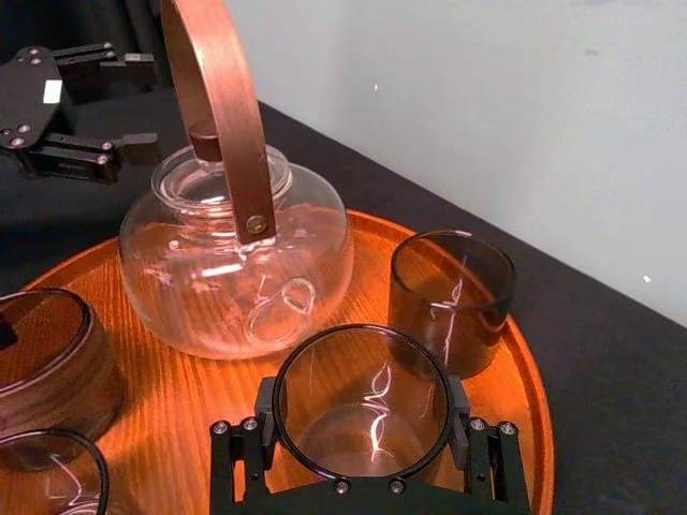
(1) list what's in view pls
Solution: glass teapot, glass cups, round wooden tray, robot grippers, black table surface, pale wall
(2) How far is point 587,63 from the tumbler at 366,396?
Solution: 256 mm
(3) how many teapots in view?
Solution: one
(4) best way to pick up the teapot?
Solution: lift by the arched top handle, keep level
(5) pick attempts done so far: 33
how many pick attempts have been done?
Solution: 33 pick attempts have been done so far.
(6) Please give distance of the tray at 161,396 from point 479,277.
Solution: 194 mm
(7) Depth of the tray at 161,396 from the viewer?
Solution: 237 mm
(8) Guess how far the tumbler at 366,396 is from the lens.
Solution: 198 mm
